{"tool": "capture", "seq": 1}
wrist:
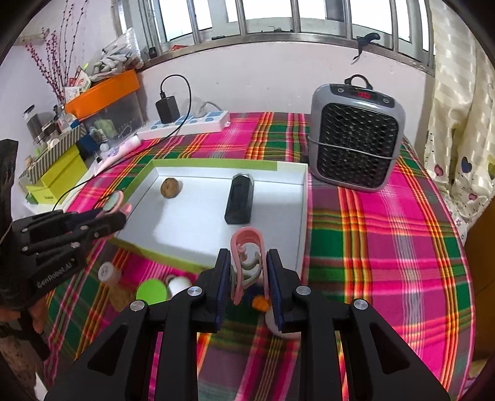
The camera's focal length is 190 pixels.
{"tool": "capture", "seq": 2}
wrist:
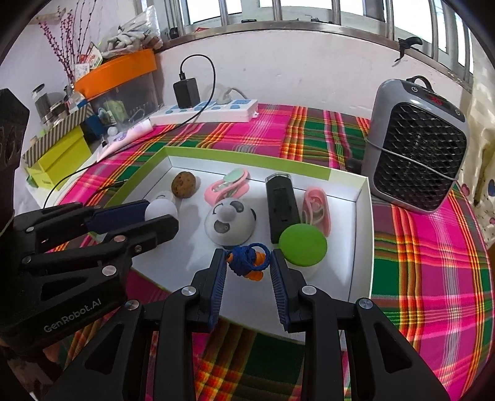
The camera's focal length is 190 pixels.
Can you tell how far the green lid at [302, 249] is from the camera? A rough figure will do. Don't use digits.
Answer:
Twelve centimetres
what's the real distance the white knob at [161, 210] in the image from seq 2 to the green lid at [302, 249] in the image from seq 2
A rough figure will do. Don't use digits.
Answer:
Ten centimetres
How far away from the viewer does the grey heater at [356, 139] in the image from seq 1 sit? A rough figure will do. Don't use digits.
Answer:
Eighteen centimetres
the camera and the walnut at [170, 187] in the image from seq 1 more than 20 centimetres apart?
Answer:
Yep
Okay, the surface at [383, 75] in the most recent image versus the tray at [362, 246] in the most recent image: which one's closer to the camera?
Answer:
The tray at [362, 246] in the most recent image
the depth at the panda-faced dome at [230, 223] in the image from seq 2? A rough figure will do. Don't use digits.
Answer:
Fifteen centimetres
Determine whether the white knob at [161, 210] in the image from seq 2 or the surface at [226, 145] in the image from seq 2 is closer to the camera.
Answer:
The white knob at [161, 210] in the image from seq 2
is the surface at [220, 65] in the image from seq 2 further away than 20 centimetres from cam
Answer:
Yep
